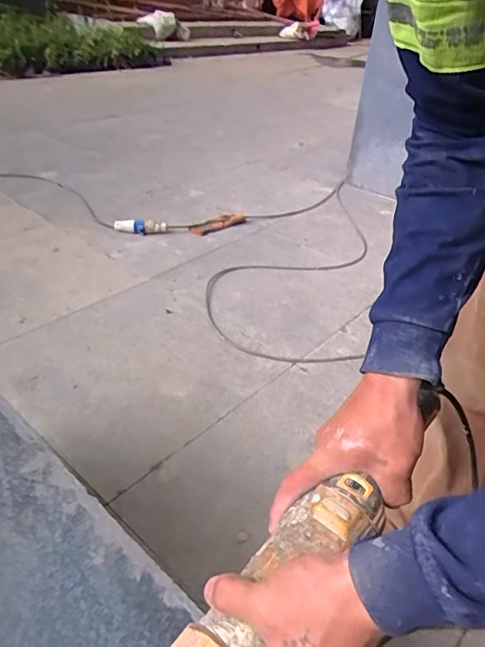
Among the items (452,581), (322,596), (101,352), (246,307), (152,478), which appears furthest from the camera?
(246,307)

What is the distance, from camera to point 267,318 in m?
1.433

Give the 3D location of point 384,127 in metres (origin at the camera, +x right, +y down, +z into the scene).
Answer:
(0.636, -0.879, 2.203)

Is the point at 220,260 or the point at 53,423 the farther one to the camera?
the point at 220,260

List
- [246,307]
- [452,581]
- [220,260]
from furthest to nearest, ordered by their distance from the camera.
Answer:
[220,260] → [246,307] → [452,581]

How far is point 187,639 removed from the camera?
0.988 feet

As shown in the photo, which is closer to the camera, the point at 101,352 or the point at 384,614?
the point at 384,614

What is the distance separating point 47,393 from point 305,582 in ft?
3.231

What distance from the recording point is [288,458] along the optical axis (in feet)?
3.412

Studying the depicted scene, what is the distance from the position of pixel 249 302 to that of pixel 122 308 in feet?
1.229

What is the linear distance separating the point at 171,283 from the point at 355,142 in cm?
122.2

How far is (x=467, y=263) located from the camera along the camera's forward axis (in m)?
0.374

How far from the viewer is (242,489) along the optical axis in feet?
3.195

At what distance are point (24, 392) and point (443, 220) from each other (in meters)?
1.050

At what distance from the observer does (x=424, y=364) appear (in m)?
0.367

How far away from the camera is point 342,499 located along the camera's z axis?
1.177 ft

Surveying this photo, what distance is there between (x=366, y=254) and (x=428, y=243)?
4.897 ft

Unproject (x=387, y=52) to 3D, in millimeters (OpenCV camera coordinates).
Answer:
(635, -1184, 2148)

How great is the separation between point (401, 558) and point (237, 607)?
10.4 cm

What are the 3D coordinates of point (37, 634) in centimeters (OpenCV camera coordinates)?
(-16.2, 24.6, 38.9)

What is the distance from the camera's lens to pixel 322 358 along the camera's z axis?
131.8 centimetres

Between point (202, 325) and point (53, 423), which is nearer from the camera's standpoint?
point (53, 423)

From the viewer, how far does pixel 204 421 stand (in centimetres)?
111.2
